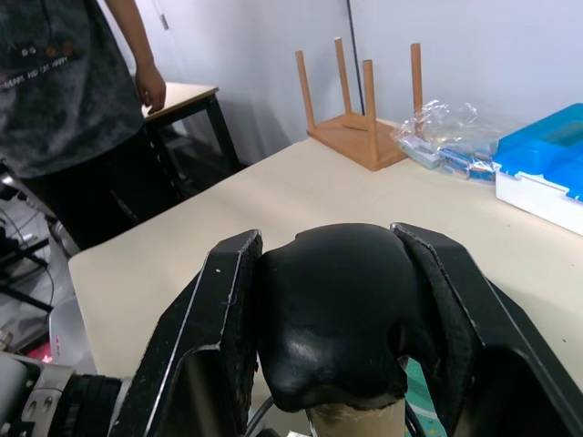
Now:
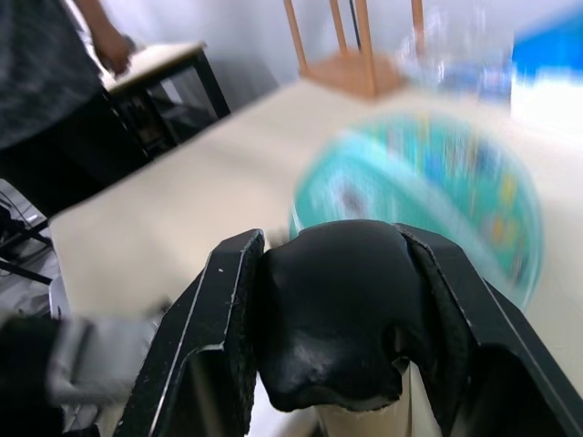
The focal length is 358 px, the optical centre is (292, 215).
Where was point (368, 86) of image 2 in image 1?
[371, 156]
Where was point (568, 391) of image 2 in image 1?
on the gripper
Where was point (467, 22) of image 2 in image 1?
[460, 112]
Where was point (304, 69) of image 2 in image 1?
[312, 129]
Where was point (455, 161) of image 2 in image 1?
hidden
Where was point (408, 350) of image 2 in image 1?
on the gripper
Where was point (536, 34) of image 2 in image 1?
[517, 139]
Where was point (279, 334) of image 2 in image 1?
on the gripper
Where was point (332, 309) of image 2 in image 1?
on the gripper
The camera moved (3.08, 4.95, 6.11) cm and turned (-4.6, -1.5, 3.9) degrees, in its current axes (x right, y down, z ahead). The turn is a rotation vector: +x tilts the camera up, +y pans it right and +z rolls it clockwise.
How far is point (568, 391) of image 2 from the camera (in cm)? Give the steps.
Same point in image 1: it moves with the camera, so can't triangulate
Estimated depth ≈ 5.5 cm
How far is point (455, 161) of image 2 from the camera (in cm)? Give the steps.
Same point in image 1: hidden, so can't triangulate
Estimated depth ≈ 20.3 cm
